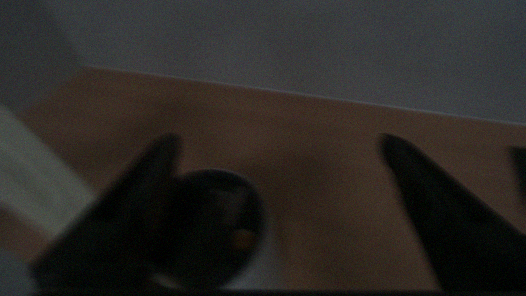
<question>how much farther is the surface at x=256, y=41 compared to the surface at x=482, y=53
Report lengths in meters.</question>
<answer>0.157</answer>
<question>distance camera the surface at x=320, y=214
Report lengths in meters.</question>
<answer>0.487</answer>
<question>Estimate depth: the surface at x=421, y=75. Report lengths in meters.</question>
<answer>0.570</answer>
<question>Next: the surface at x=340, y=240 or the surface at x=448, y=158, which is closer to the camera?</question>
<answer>surface at x=340, y=240</answer>
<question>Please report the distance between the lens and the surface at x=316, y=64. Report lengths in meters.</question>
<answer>0.639</answer>
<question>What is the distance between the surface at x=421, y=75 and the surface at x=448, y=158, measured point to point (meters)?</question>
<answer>0.181</answer>
